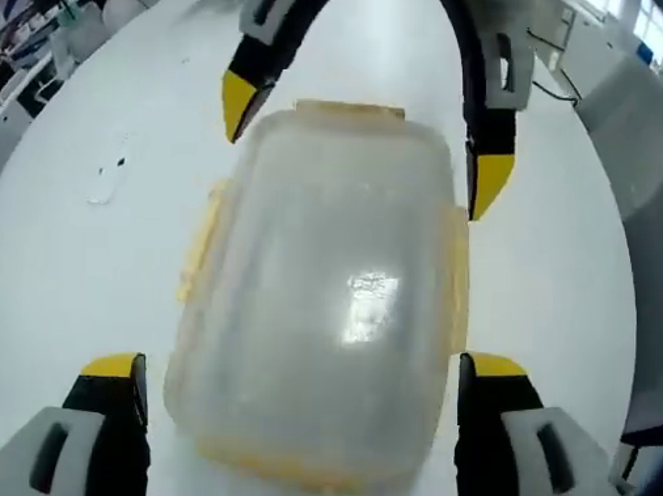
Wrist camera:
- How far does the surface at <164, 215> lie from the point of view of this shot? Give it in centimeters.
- I'd say 20.2 cm.
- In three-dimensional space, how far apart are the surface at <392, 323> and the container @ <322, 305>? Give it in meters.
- Roughly 0.050 m.
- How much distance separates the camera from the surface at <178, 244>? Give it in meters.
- Its depth is about 0.191 m.
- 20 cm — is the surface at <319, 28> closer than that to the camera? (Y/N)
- N.
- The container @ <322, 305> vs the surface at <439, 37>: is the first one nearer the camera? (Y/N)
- Y.
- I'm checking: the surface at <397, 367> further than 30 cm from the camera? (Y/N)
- N.
